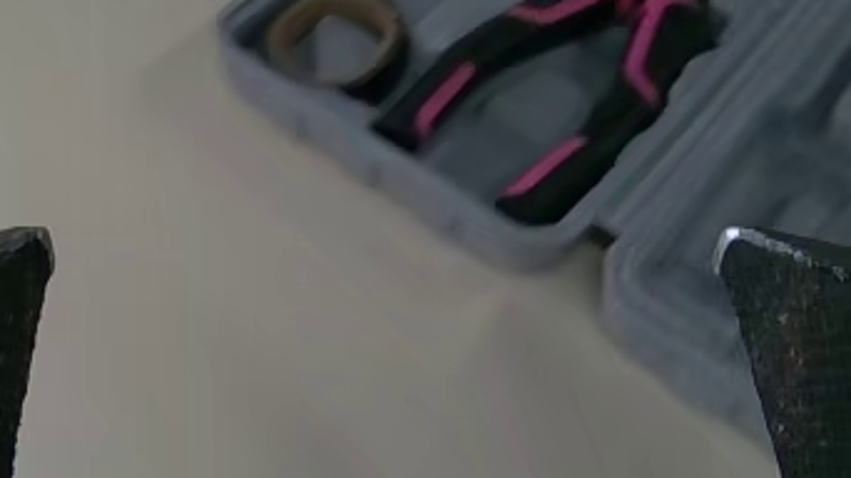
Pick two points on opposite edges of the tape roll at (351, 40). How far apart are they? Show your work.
Physical size ≈ 4.0 cm
Edge pixels: (275, 17), (406, 57)
Apparent size = √((406 - 275)² + (57 - 17)²) = 137 px
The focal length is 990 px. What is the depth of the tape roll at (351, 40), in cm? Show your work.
Distance from the camera = focal length × physical size / apparent size = 990 × 4.0 / 137 = 28.9 cm
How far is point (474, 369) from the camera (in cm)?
23.8
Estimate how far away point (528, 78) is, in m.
0.28
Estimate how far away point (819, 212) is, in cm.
25.1
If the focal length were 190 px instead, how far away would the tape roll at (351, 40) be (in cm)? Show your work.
Distance from the camera = focal length × physical size / apparent size = 190 × 4.0 / 137 = 5.5 cm
